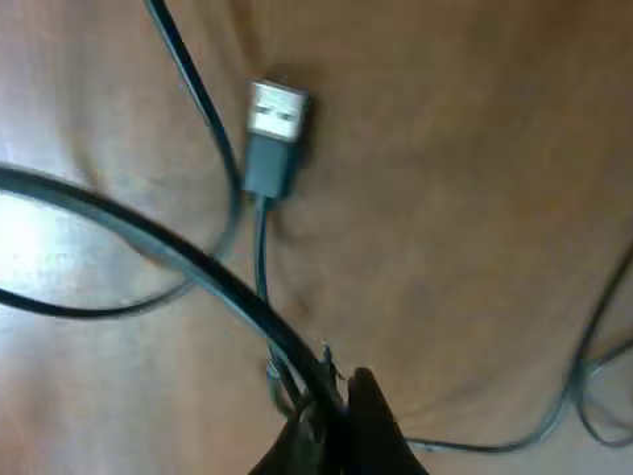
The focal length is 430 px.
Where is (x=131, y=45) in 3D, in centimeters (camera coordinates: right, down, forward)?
(-4.4, -4.6, 10.5)

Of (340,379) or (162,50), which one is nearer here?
(340,379)

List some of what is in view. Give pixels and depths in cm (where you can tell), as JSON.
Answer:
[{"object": "black cable", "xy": [128, 230]}, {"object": "USB plug", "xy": [274, 126], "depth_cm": 11.4}]

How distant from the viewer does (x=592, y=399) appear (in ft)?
0.741

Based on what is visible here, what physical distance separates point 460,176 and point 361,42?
2.03 inches

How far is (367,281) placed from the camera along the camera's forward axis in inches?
6.23

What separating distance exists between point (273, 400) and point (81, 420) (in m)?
0.087

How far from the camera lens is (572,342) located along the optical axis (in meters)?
0.191

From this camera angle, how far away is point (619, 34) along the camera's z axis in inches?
4.17

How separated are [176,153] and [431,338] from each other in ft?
0.413

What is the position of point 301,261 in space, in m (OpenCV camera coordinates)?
(-0.005, 0.008, 0.150)

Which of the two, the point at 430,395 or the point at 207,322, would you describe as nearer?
the point at 207,322

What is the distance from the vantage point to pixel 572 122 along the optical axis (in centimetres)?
12.1

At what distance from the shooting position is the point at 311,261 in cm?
15.1

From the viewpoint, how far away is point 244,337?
17.4cm

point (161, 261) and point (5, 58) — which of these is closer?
point (5, 58)

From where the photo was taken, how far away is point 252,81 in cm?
11.1

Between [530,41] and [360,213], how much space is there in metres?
0.068
